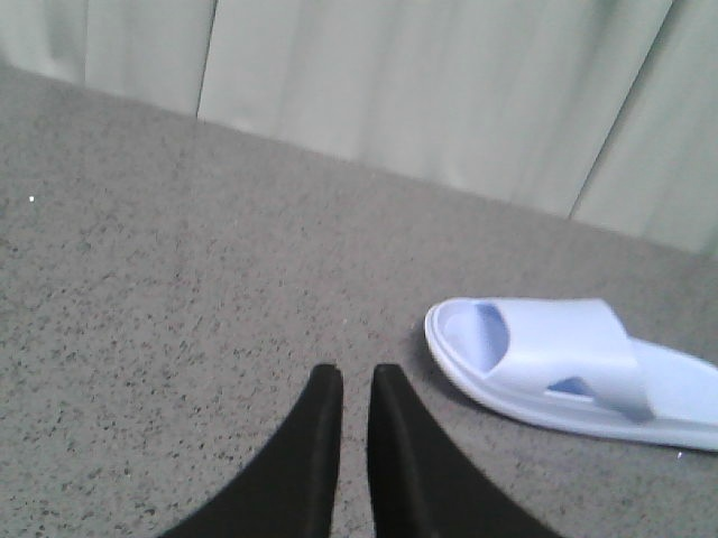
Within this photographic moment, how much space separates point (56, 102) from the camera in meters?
0.539

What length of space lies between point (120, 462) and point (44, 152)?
0.305m

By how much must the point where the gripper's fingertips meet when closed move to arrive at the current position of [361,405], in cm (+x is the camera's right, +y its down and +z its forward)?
(0.2, 6.0, 20.8)

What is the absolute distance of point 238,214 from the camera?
1.509 feet

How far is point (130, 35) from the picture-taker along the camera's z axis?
56.7 centimetres

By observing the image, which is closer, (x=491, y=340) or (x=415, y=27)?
(x=491, y=340)

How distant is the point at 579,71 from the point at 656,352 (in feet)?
1.011

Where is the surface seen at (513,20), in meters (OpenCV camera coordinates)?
(0.152, -0.224, 0.550)

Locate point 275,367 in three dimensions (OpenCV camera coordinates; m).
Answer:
(-0.050, 0.072, 0.330)

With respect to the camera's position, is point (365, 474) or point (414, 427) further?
point (365, 474)

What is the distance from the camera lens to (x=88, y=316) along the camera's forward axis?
1.062ft

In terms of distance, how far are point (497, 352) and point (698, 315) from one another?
0.985ft

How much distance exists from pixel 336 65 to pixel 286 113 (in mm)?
75

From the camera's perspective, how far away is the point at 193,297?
36.1 centimetres

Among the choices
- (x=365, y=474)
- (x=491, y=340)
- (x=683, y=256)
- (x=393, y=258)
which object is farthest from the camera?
(x=683, y=256)

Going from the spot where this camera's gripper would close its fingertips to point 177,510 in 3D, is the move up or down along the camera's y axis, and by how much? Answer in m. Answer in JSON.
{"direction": "down", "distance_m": 0.083}

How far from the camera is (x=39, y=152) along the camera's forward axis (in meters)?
0.455

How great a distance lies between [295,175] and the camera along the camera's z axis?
1.809ft

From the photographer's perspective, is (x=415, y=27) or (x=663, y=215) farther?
(x=663, y=215)

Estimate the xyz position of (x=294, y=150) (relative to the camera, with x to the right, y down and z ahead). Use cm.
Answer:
(-7.1, -10.4, 59.9)

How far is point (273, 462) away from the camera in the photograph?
7.6 cm

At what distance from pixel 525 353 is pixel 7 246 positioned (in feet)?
1.086

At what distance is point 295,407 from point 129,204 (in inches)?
14.97

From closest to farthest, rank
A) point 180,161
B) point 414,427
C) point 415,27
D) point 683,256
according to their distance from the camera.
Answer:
point 414,427, point 180,161, point 415,27, point 683,256

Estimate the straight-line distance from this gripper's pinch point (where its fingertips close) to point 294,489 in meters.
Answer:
0.047

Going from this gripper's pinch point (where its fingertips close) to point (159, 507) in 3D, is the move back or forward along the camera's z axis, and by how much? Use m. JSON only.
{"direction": "forward", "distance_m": 0.129}

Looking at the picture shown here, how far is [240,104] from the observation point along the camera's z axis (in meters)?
0.599
